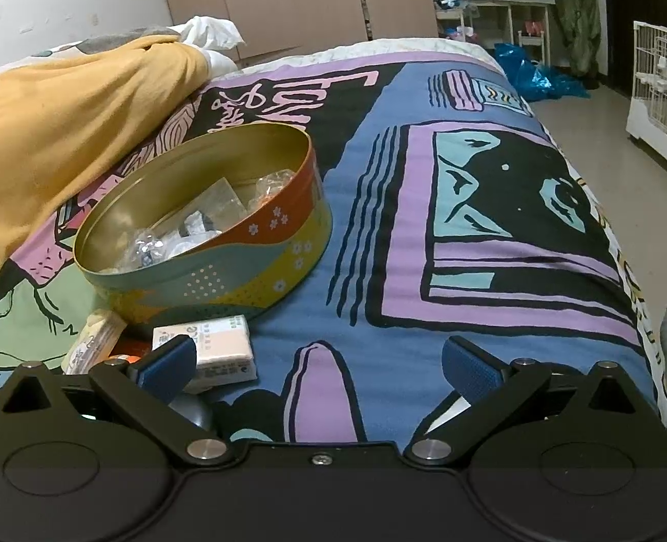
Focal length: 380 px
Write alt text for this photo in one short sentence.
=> A robot gripper faces an open decorated tin on a bed with a colorful cartoon-style bedspread.
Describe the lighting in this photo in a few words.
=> Fairly even indoor lighting
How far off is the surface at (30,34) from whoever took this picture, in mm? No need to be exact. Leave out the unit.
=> 960
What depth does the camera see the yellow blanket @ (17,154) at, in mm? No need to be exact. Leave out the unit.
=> 467
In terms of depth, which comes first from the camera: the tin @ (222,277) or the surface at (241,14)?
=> tin @ (222,277)
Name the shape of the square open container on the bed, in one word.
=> Oval
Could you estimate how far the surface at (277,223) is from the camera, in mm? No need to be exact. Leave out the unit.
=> 298
